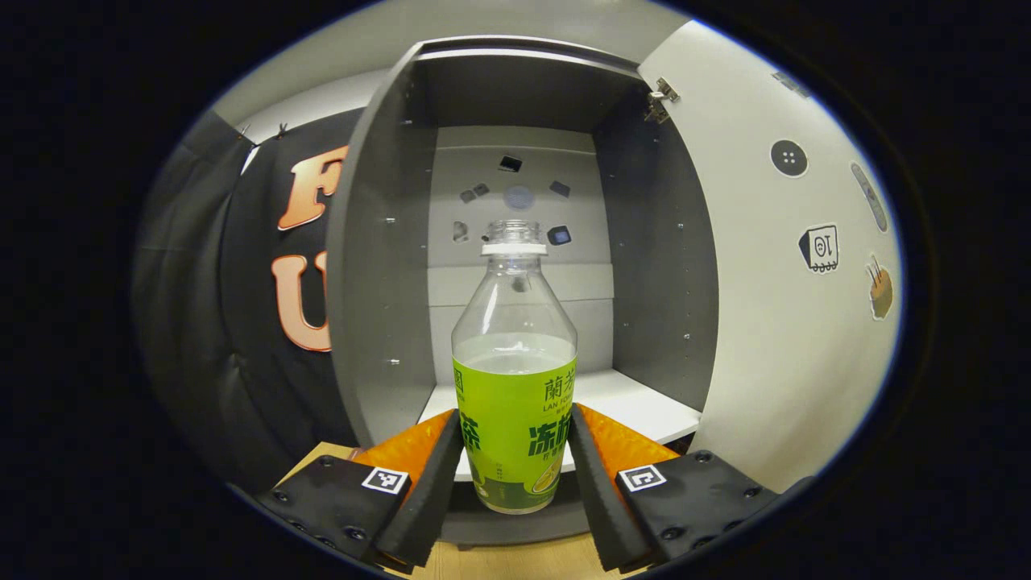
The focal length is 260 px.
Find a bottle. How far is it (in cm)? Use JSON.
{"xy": [513, 335], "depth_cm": 10.5}
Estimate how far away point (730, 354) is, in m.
0.19
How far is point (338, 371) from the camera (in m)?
0.16
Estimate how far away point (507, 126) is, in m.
0.47
